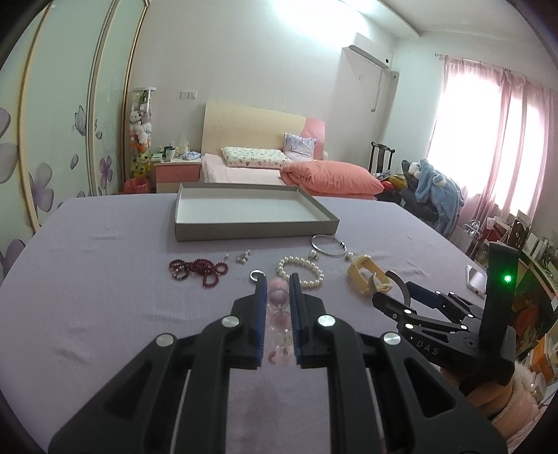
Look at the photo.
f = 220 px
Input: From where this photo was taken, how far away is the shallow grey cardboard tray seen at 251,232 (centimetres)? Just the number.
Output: 38.3
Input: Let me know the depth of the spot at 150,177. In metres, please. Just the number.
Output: 1.853
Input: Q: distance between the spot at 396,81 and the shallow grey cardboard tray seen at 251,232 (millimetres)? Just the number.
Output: 3610
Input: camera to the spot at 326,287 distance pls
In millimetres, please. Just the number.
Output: 310
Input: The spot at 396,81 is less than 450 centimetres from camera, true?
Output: yes
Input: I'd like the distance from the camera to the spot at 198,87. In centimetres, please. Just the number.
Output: 177.2
